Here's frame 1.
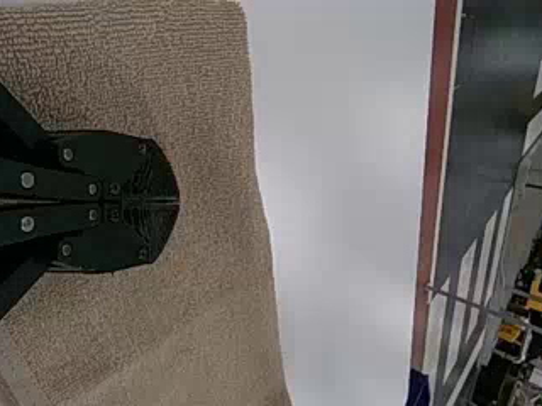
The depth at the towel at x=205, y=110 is 22 cm.
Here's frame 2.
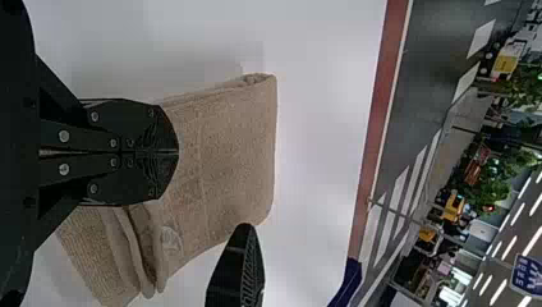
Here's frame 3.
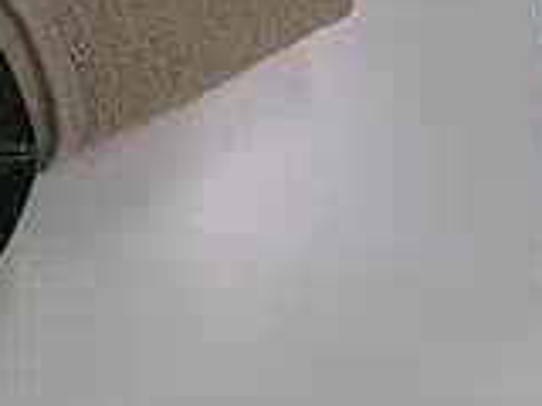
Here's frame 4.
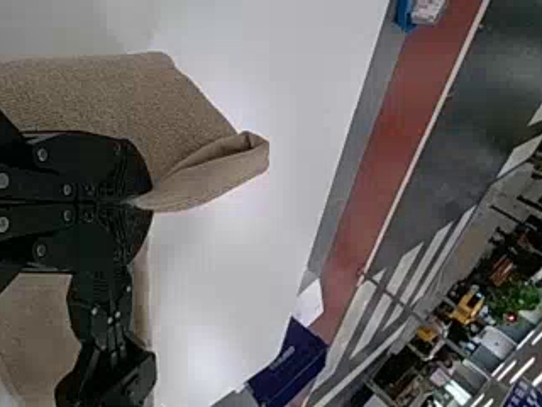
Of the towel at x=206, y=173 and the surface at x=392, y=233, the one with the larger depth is the surface at x=392, y=233.
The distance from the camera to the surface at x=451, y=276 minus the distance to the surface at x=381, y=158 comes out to 452 cm.
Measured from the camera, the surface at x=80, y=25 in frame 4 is 28 cm away.
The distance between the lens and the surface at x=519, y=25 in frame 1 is 374 cm.
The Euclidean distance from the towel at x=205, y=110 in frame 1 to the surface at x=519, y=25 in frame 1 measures 485 cm.
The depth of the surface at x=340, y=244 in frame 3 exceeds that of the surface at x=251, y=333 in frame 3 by 5 cm.
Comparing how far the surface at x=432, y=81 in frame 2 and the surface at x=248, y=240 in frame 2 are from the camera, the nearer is the surface at x=248, y=240 in frame 2.
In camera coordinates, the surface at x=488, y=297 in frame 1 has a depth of 565 cm.
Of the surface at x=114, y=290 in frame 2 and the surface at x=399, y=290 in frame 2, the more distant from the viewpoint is the surface at x=399, y=290 in frame 2.
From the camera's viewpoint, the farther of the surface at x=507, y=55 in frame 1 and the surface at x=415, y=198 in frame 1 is the surface at x=507, y=55 in frame 1.
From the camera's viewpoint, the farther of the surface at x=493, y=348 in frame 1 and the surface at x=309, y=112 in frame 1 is the surface at x=493, y=348 in frame 1.
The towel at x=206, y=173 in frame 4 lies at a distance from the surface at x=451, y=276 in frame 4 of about 813 cm.
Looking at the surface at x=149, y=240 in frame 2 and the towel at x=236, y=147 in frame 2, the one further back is the towel at x=236, y=147 in frame 2.
